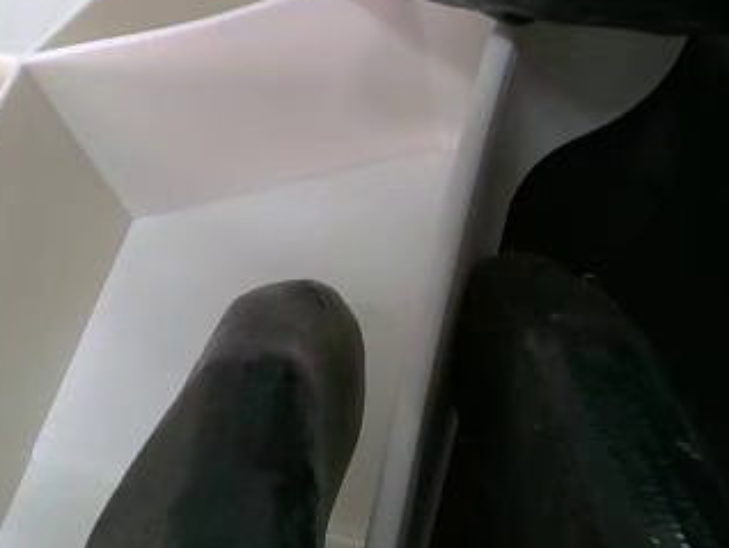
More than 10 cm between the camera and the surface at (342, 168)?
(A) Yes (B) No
A
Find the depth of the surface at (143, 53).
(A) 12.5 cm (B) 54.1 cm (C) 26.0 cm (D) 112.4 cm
A
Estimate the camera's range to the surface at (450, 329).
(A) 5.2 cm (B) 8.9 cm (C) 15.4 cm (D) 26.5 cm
B
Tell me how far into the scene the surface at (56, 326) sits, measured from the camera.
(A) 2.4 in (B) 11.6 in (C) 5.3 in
C
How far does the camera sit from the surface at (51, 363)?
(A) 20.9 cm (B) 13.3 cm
B
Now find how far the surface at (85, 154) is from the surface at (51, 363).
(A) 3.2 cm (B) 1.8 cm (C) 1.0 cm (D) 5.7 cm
A
